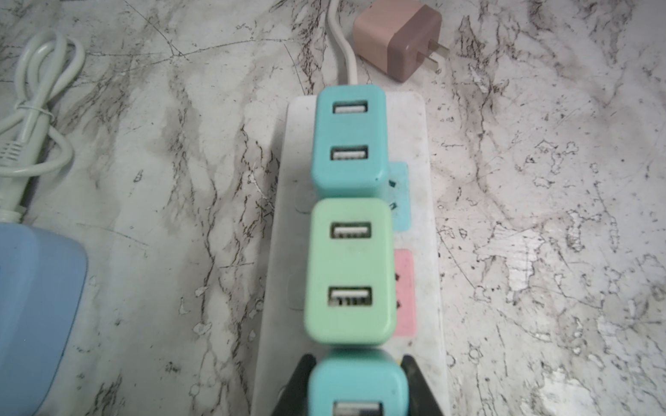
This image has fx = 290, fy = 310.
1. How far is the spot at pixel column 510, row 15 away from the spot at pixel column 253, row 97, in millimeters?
They're about 187mm apart.
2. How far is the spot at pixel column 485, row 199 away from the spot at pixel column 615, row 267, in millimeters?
They're about 67mm apart.
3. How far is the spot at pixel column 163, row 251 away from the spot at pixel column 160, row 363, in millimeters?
They're about 53mm apart.
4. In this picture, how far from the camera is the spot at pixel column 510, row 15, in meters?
Approximately 0.194m.
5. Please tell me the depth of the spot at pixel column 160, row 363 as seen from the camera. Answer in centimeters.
About 14.8cm from the camera.
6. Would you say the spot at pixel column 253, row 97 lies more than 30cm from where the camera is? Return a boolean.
False
